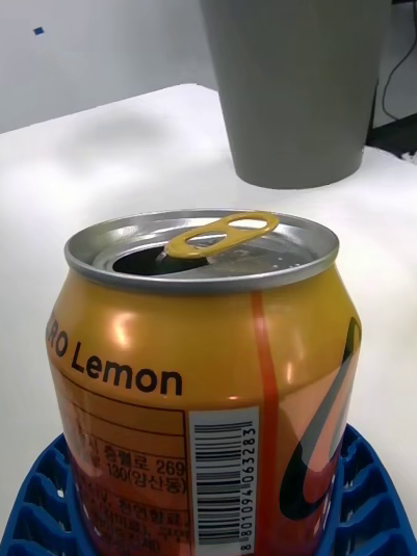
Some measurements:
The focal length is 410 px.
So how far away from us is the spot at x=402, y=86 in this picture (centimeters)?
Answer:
About 244.1 cm
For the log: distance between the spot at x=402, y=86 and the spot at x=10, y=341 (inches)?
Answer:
About 108.8 in
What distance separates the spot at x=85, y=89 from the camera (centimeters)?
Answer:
About 137.8 cm
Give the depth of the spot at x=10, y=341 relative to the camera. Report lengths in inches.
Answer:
About 12.8 in
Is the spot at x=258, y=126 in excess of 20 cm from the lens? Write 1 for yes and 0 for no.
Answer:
1
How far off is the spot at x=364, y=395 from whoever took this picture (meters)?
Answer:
About 0.249 m
